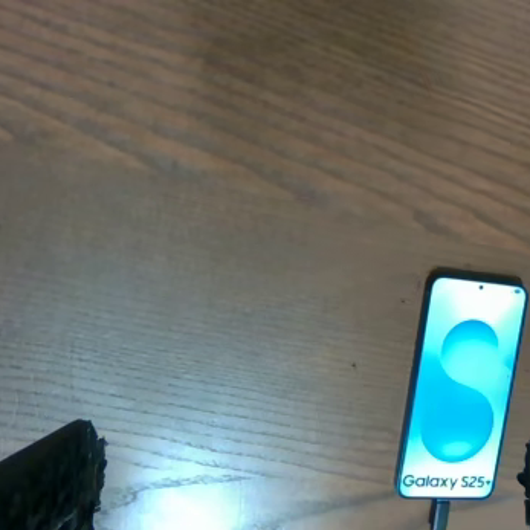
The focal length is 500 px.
- Estimate the straight-line distance from the gripper tips to the phone at (472, 315). Spell it out.
- twenty-six centimetres
